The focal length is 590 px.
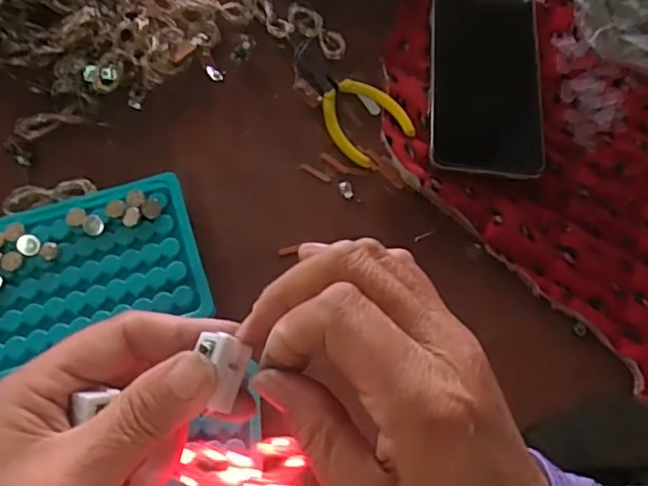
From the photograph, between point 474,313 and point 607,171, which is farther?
point 607,171

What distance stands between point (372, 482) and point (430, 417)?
0.04 meters

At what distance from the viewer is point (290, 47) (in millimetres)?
434

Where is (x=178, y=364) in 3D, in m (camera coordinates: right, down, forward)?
(-0.051, 0.042, 0.205)

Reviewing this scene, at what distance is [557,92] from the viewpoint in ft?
1.39

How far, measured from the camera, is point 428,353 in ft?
0.63

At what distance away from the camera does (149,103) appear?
0.41 meters

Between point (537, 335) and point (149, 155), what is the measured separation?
0.28 m

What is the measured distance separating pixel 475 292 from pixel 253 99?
20.2 cm

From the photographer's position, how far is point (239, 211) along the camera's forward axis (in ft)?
1.27

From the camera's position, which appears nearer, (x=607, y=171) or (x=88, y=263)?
(x=88, y=263)

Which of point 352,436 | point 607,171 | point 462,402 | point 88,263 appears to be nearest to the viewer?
point 462,402

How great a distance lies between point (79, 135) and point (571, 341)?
1.133 feet

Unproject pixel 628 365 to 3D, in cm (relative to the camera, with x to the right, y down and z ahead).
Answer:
(18.1, 7.3, 35.2)

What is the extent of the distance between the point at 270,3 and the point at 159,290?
0.789ft

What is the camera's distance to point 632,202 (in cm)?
39.3

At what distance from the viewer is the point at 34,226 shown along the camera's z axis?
348 mm

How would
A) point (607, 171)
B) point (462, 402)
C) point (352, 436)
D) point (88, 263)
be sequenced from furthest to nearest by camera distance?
1. point (607, 171)
2. point (88, 263)
3. point (352, 436)
4. point (462, 402)

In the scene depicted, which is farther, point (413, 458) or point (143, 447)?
point (143, 447)

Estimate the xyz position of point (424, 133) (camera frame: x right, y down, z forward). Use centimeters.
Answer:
(6.8, -7.4, 40.1)

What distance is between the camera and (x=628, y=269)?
0.37m

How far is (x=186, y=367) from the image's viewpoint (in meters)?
0.20

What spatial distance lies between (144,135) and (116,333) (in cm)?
21.0
